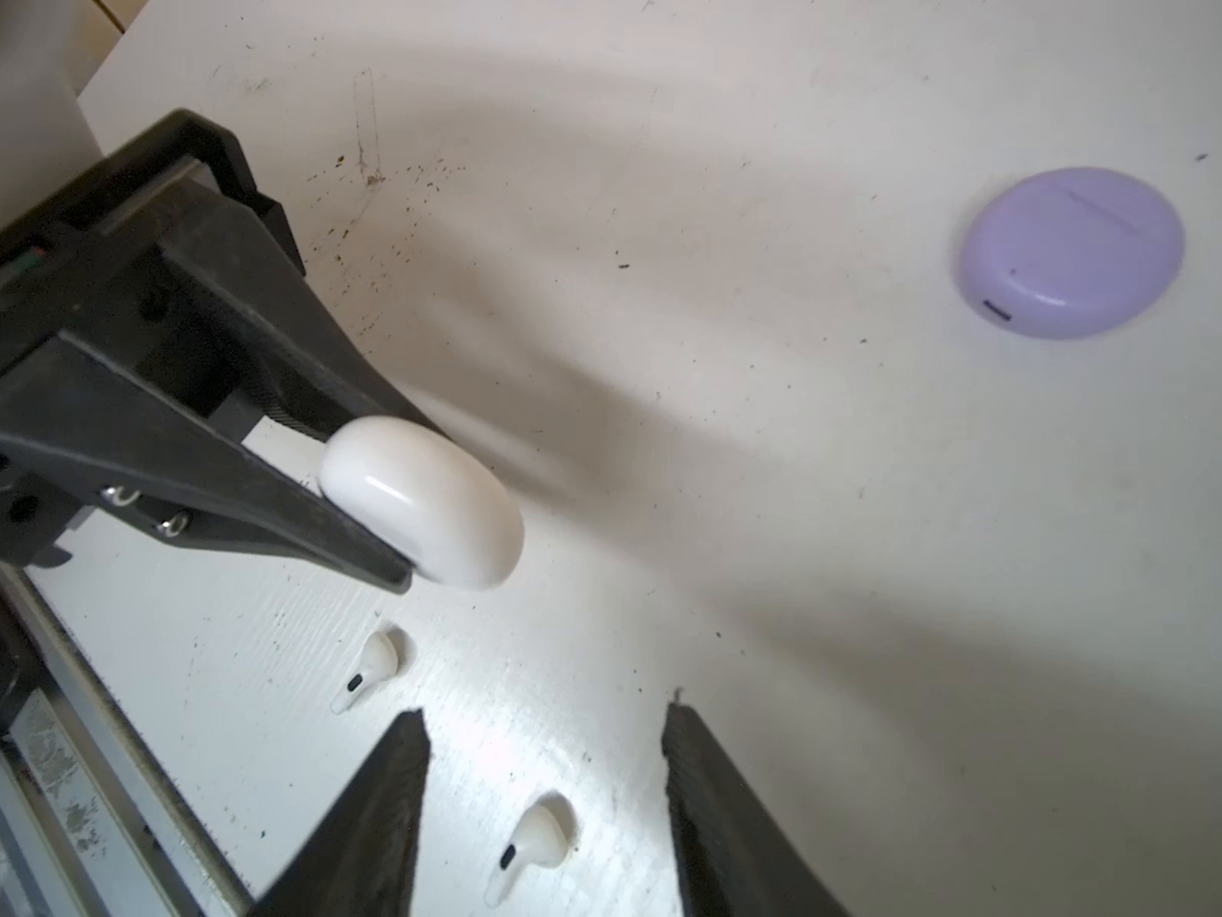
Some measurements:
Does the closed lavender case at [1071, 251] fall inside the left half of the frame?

no

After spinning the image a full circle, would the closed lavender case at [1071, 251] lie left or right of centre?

right

